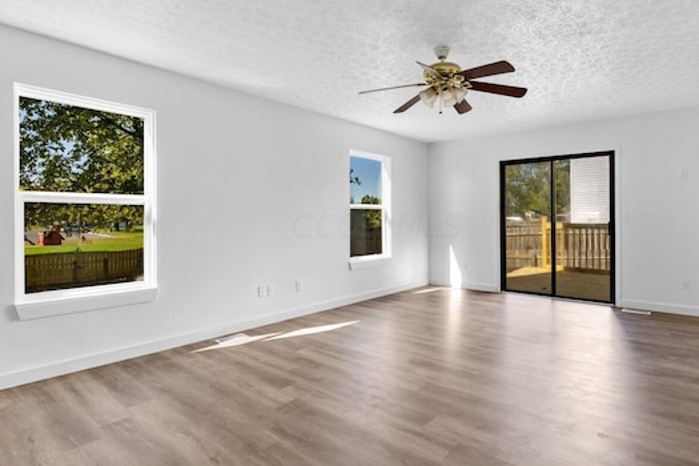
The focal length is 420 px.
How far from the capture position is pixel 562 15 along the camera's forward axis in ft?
8.93

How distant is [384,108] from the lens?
16.9ft

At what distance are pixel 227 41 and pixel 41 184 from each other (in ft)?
5.99

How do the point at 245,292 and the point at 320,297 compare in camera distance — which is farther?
the point at 320,297

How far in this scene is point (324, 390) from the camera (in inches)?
120

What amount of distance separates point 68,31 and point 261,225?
2.40 meters

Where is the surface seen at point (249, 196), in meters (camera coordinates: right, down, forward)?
(-1.09, -0.40, 4.70)

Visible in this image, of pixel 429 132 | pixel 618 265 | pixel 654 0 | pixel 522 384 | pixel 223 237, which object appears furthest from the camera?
pixel 429 132

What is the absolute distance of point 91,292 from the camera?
3696 millimetres

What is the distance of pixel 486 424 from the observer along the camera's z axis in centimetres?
247

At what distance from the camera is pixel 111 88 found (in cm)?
369

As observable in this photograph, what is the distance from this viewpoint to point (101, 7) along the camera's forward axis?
9.29 ft

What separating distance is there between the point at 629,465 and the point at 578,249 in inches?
197

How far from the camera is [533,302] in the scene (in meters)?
5.79

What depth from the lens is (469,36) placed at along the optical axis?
3.07 m

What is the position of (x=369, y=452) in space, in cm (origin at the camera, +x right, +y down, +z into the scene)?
(11, 115, 224)

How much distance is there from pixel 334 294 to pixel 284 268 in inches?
38.5

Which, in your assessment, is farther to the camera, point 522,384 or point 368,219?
point 368,219

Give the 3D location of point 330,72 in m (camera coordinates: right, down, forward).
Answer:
(-0.17, -1.50, 3.93)

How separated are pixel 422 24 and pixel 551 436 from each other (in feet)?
8.96

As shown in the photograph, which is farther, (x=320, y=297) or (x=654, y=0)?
(x=320, y=297)

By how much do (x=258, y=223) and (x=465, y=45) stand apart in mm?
2832

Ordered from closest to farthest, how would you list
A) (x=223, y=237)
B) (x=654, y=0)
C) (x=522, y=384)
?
(x=654, y=0), (x=522, y=384), (x=223, y=237)
